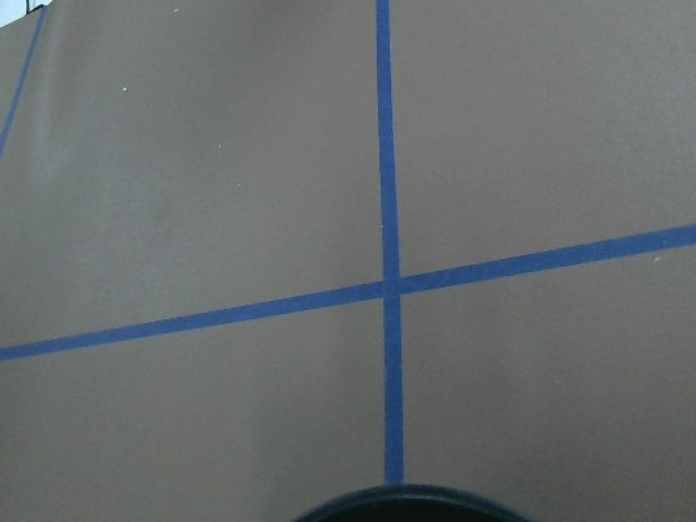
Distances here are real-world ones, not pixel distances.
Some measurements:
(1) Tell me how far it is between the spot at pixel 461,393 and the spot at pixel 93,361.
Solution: That's roughly 0.258 m.
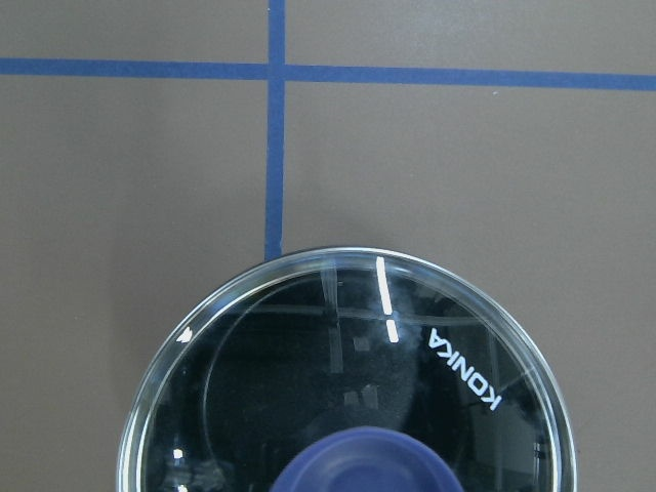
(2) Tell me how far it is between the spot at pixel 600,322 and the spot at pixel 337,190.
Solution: That's roughly 0.176 m.
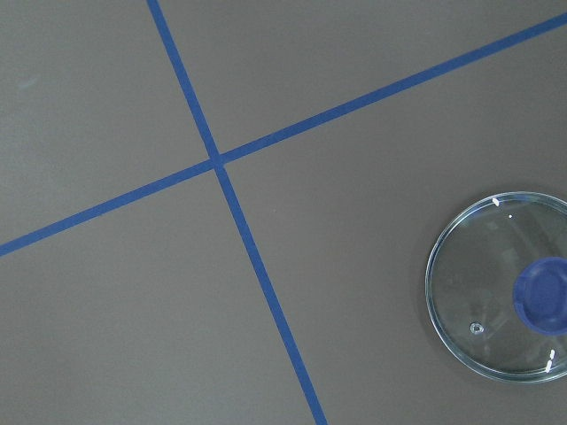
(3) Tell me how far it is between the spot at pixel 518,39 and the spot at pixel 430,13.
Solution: That's roughly 0.087 m.
